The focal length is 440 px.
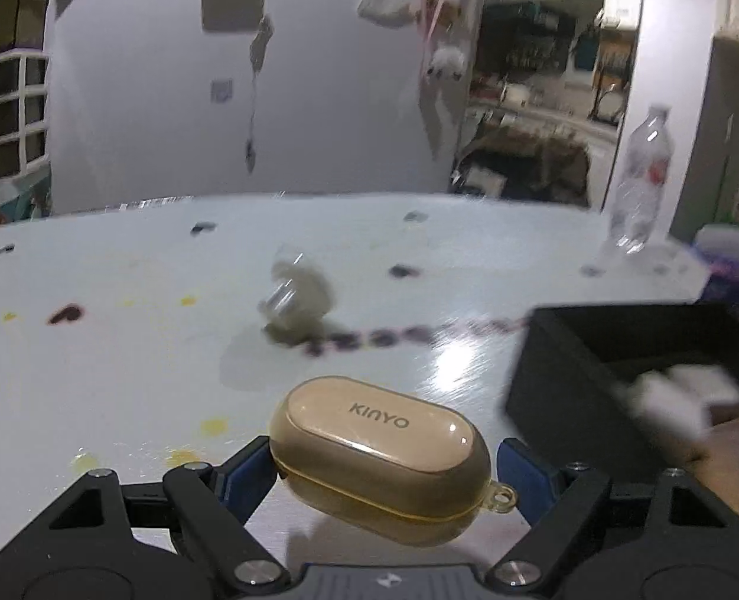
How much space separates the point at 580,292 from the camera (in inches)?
15.91

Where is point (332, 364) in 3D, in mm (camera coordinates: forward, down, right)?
(263, 39, -22)

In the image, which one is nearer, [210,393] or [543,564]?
[543,564]

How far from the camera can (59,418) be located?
19.1 centimetres

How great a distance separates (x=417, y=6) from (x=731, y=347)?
109.7 centimetres

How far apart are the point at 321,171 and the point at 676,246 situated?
86.7 centimetres

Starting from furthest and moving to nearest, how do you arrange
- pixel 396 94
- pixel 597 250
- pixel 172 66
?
pixel 396 94 > pixel 172 66 > pixel 597 250

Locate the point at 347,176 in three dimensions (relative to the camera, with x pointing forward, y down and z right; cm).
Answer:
(116.5, -33.6, -6.0)

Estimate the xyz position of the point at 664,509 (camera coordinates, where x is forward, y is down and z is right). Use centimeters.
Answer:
(6.7, 4.1, 5.9)

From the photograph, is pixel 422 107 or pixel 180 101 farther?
pixel 422 107

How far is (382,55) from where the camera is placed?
102.9 cm

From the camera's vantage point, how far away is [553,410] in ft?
0.622

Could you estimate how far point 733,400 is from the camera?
215 millimetres

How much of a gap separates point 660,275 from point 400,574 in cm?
58.4

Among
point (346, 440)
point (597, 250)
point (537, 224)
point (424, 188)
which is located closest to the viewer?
point (346, 440)

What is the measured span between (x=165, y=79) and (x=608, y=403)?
112.5 cm

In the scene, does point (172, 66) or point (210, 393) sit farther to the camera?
point (172, 66)

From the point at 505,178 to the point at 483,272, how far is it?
88.8cm

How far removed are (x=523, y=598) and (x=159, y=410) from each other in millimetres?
211

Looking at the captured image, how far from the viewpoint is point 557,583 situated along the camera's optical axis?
0.057 meters

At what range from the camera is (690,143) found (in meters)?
1.377

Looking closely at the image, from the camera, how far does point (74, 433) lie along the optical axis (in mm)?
185

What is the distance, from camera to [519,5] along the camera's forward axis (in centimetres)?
237.1
